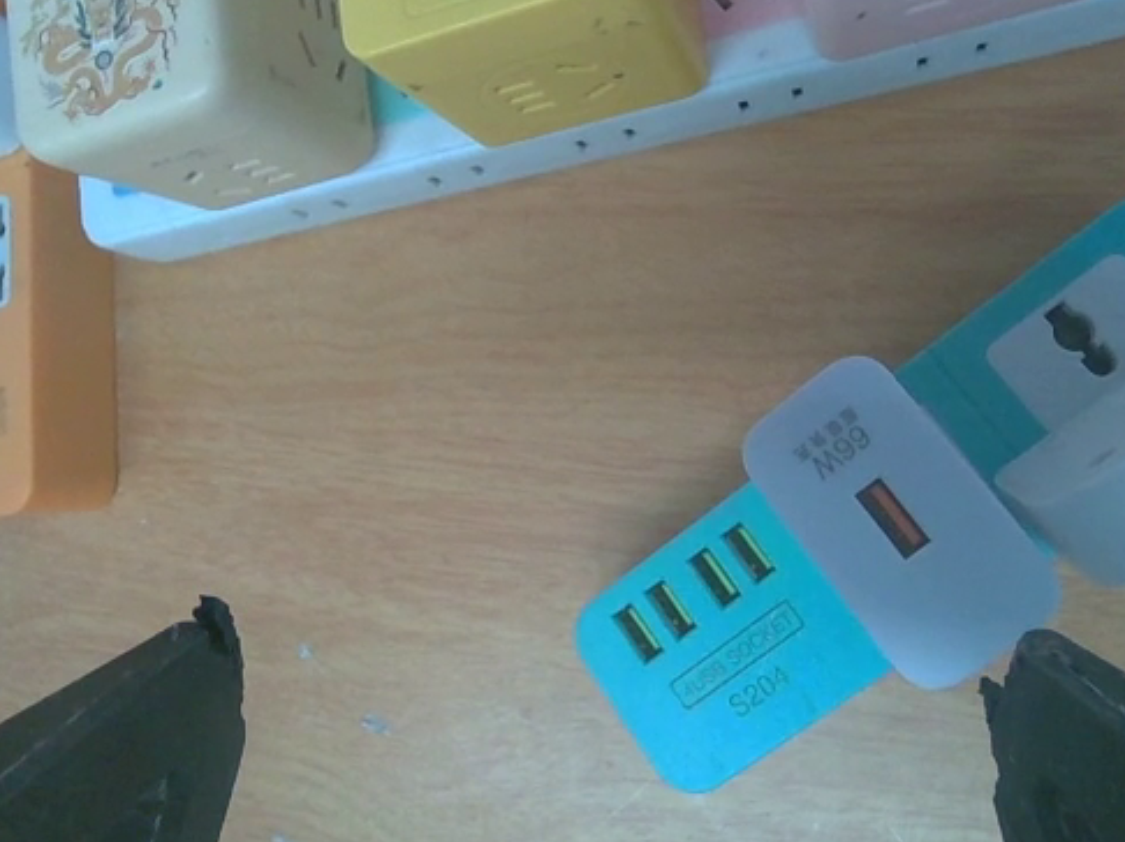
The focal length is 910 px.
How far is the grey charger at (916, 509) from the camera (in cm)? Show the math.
Actual span ≈ 2.8 cm
Edge pixels: (830, 577), (970, 468)
Apparent span = sqrt((970 - 830)^2 + (577 - 468)^2) = 177 px
Distance = focal length * actual span / apparent span = 910 * 2.8 / 177 = 14.4 cm
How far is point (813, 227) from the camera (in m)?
0.23
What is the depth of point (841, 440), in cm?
14.6
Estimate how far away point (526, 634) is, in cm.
24.2
